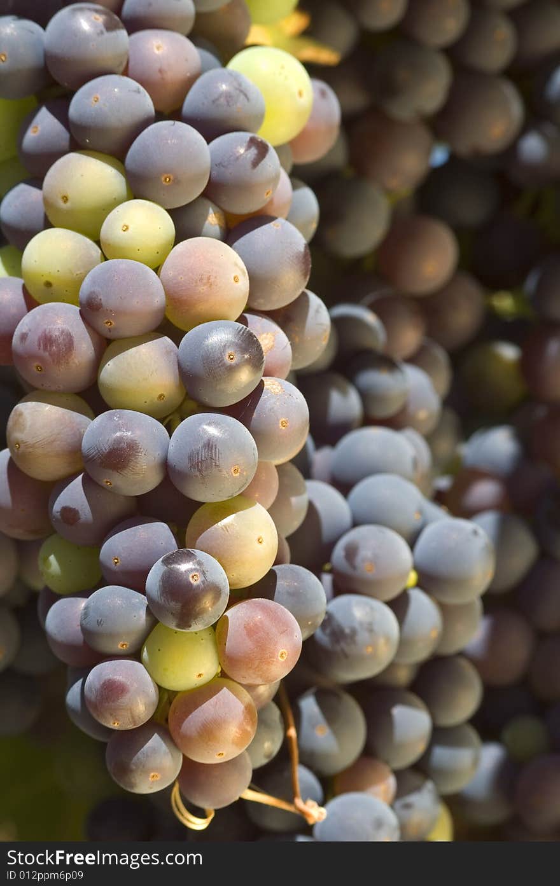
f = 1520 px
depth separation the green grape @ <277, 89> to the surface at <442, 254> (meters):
0.04
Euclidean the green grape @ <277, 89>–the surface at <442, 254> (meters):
0.05
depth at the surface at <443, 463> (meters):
0.28
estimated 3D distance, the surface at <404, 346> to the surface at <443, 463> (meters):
0.03
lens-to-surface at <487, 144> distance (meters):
0.26
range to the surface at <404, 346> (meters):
0.26
